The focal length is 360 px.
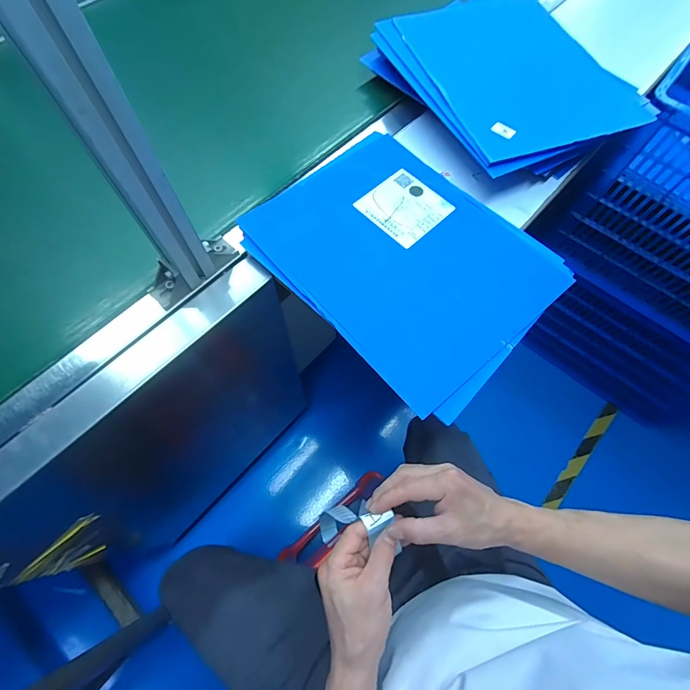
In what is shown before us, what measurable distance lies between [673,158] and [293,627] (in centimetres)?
103.2

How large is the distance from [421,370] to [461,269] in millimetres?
142

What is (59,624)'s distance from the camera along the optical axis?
0.975 meters

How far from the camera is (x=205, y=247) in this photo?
0.437m

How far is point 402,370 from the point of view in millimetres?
405

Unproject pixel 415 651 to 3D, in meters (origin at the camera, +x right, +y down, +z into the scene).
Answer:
(0.069, 0.299, 0.356)

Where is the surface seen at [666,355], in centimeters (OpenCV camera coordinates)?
(86.1, 2.9, 97.6)

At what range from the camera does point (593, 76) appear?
58.0cm

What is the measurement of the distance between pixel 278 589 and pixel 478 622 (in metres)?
0.312

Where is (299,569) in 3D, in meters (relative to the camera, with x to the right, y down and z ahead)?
(-0.072, 0.361, 0.586)

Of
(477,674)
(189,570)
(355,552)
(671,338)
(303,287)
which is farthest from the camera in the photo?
(671,338)

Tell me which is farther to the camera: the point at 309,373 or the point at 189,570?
the point at 309,373

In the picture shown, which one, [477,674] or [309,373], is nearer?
[477,674]

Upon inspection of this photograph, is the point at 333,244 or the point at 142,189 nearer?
the point at 142,189

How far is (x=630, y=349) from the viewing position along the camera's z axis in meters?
1.040

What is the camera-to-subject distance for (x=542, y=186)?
54.9cm

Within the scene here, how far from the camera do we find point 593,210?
83.5 centimetres

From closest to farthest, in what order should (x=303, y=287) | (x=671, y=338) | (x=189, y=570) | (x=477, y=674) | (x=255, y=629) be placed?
(x=477, y=674)
(x=303, y=287)
(x=255, y=629)
(x=189, y=570)
(x=671, y=338)

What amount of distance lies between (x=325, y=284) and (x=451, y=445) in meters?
0.436

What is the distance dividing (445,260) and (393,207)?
106 millimetres

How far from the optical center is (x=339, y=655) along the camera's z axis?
32.2 centimetres

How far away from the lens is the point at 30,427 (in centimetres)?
38.6

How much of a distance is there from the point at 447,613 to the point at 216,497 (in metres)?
0.868
